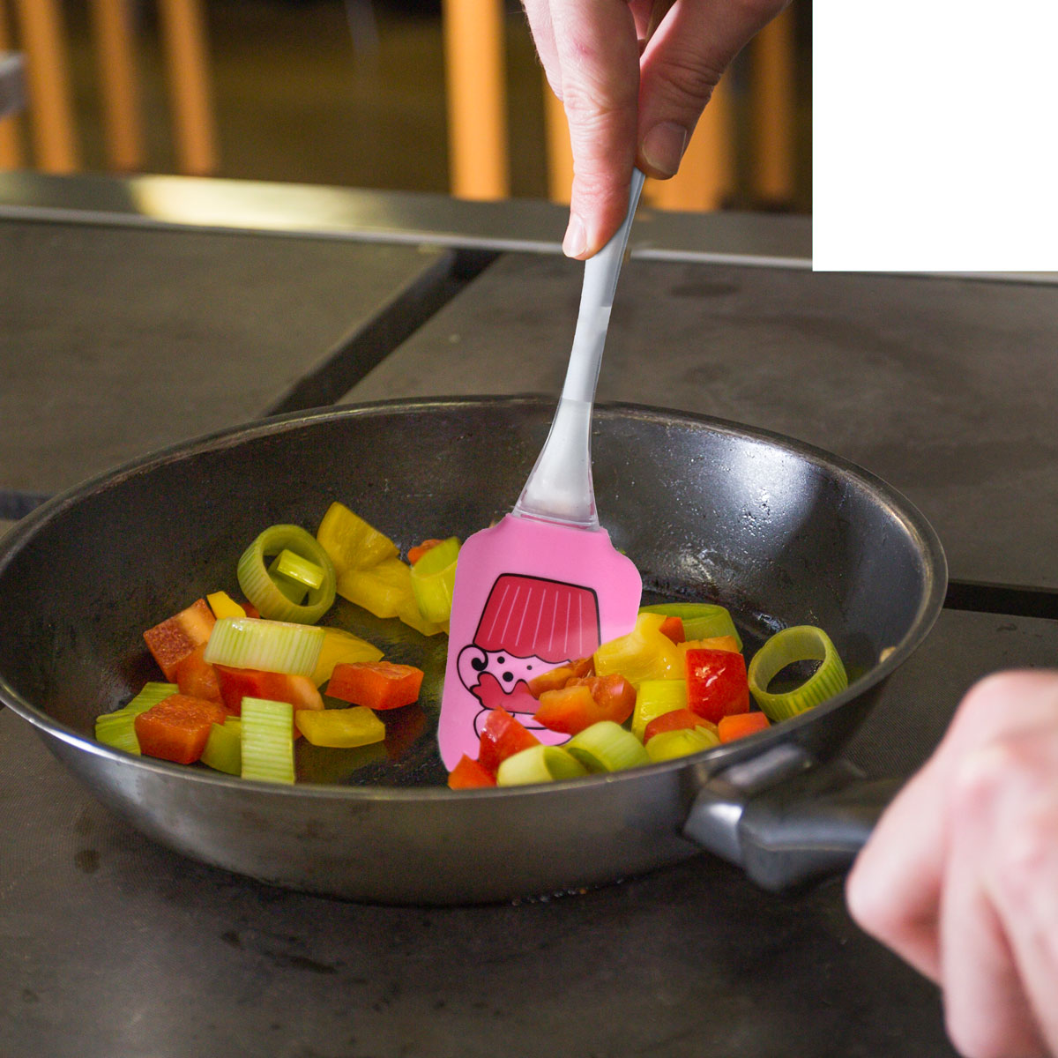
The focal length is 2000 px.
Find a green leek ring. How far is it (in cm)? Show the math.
Pixel: (787, 655)
Opposite edges: (756, 700), (832, 644)
Span in the image = √((832 - 756)² + (700 - 644)²) = 94 px
Actual span ≈ 2.8 cm
Distance from the camera = focal length × actual span / span in the image = 2000 × 2.8 / 94 = 59.6 cm
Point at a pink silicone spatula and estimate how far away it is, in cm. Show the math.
Pixel: (543, 555)
Opposite edges: (450, 771), (640, 174)
Span in the image = √((640 - 450)² + (771 - 174)²) = 627 px
Actual span ≈ 19.5 cm
Distance from the camera = focal length × actual span / span in the image = 2000 × 19.5 / 627 = 62.2 cm
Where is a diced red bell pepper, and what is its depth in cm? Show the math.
Pixel: (264, 688)
Opposite edges: (218, 681), (322, 695)
Span in the image = √((322 - 218)² + (695 - 681)²) = 105 px
Actual span ≈ 3.1 cm
Distance from the camera = focal length × actual span / span in the image = 2000 × 3.1 / 105 = 59.0 cm
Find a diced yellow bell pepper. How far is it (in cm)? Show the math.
Pixel: (339, 726)
Opposite edges: (294, 721), (385, 730)
Span in the image = √((385 - 294)² + (730 - 721)²) = 91 px
Actual span ≈ 2.6 cm
Distance from the camera = focal length × actual span / span in the image = 2000 × 2.6 / 91 = 57.1 cm
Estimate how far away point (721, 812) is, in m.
0.460
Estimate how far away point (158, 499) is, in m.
0.629
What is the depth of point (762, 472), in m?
0.633
